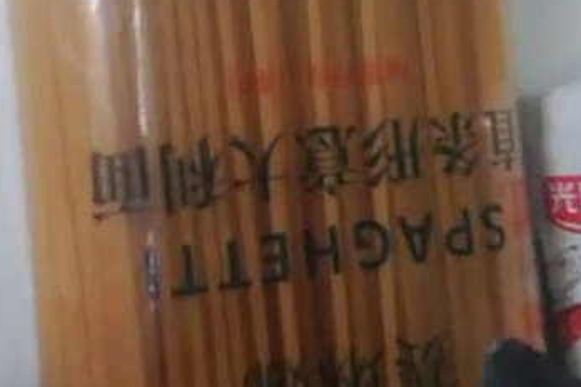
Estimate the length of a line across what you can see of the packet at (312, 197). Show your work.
Real size ≈ 8.4 cm
Edges: (30, 226), (523, 176)
Apparent size = sqrt((523 - 30)^2 + (226 - 176)^2) = 496 px
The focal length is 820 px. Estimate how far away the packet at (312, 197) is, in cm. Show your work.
Depth = focal length * real size / apparent size = 820 * 8.4 / 496 = 13.9 cm
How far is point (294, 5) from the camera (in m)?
0.13
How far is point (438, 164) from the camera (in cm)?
13.4
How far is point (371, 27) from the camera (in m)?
0.13
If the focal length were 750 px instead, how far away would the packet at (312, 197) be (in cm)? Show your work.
Depth = focal length * real size / apparent size = 750 * 8.4 / 496 = 12.7 cm
